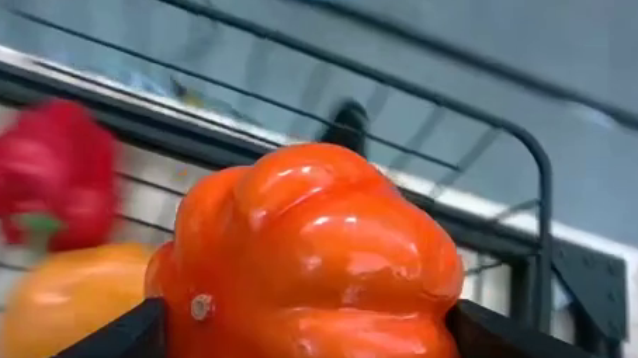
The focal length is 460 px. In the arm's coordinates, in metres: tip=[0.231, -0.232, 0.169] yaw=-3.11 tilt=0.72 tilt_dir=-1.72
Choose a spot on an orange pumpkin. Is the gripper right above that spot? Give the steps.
Orange pumpkin: pixel (304, 312)
Spot straight below the gripper: (320, 323)
Error right in the image: about -0.009 m
Error up in the image: about -0.004 m
Image right, in the arm's axes = (cos(yaw), sin(yaw)) = (cos(-3.11), sin(-3.11)) = (-1.000, -0.032)
Image up, in the arm's axes = (-sin(yaw), cos(yaw)) = (0.032, -1.000)
Move = error right * image right + error up * image up = -0.009 * (-1.000, -0.032) + (-0.004) * (0.032, -1.000) = (0.009, 0.004) m
New position = tip + move = (0.231, -0.232) + (0.009, 0.004) = (0.240, -0.228) m
Distance to move = sqrt(0.009^2 + 0.004^2) = 0.010 m
Lined up (within 0.02 m)? 0.010 < 0.02, so yes
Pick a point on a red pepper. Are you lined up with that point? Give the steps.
Red pepper: pixel (40, 171)
Spot straight below the gripper: (320, 323)
Error right in the image: about -0.104 m
Error up in the image: about 0.082 m
Image right, in the arm's axes = (cos(yaw), sin(yaw)) = (cos(-3.11), sin(-3.11)) = (-1.000, -0.032)
Image up, in the arm's axes = (-sin(yaw), cos(yaw)) = (0.032, -1.000)
Move = error right * image right + error up * image up = -0.104 * (-1.000, -0.032) + 0.082 * (0.032, -1.000) = (0.107, -0.079) m
New position = tip + move = (0.231, -0.232) + (0.107, -0.079) = (0.338, -0.311) m
Distance to move = sqrt(0.107^2 + (-0.079)^2) = 0.133 m
Lined up (within 0.02 m)? 0.133 >= 0.02, so no
